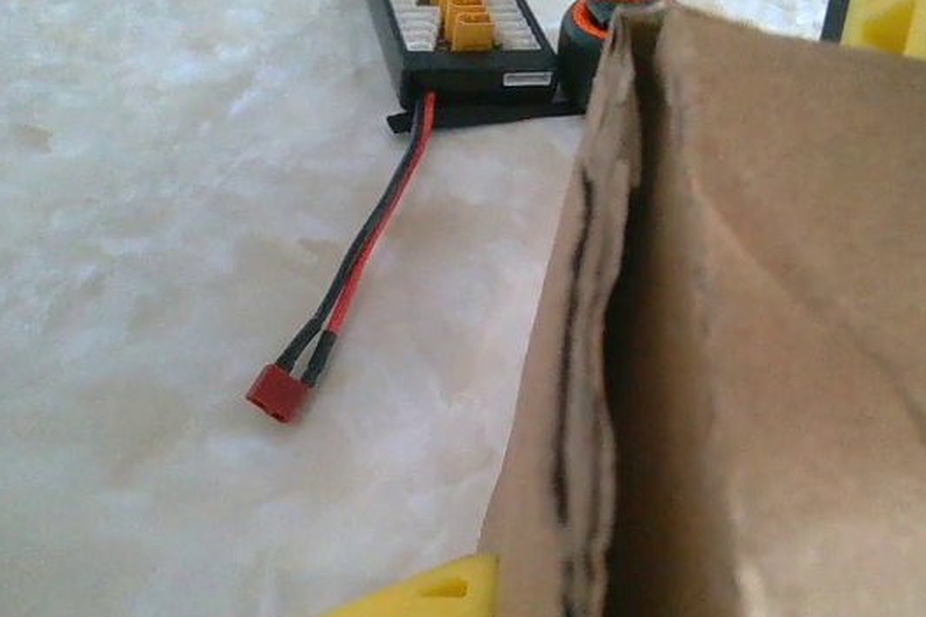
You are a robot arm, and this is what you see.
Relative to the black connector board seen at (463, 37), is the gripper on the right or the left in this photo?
right
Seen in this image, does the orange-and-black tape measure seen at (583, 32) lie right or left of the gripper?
right
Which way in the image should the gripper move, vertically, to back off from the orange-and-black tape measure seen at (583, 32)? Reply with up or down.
down
